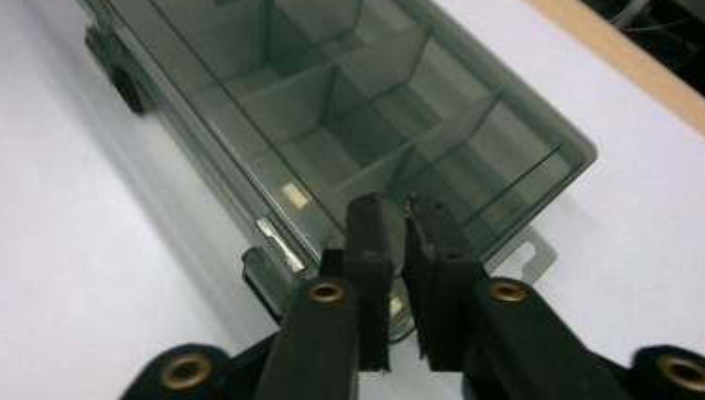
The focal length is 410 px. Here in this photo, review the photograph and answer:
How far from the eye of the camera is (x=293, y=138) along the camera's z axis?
195mm

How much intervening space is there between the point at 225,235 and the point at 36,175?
79mm

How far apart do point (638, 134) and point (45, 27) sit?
13.31 inches

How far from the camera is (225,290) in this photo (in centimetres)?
15.8

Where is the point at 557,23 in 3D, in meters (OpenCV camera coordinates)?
(0.175, -0.150, 0.344)

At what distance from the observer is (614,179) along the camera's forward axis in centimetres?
23.0

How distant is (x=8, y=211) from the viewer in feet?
0.512

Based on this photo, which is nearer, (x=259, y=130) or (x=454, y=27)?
(x=259, y=130)

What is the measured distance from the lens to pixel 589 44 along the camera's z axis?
13.29 inches

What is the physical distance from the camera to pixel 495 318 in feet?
0.206

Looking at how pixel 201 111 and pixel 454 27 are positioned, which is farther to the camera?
pixel 454 27

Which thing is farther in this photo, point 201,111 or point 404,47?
point 404,47

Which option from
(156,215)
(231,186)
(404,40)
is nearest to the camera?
(231,186)

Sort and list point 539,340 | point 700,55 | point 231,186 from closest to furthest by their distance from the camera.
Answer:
1. point 539,340
2. point 231,186
3. point 700,55

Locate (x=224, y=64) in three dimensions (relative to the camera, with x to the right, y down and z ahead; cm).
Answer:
(-6.2, -6.5, 19.7)

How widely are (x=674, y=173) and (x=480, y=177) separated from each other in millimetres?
133

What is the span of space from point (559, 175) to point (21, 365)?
212 mm

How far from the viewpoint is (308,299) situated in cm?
6.8

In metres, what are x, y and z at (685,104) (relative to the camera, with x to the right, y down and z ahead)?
(0.270, -0.078, 0.324)

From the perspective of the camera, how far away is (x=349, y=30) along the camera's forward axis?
0.794 feet

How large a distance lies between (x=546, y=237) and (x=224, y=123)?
159 millimetres

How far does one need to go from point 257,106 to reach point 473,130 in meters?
0.110

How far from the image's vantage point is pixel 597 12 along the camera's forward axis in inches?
61.13
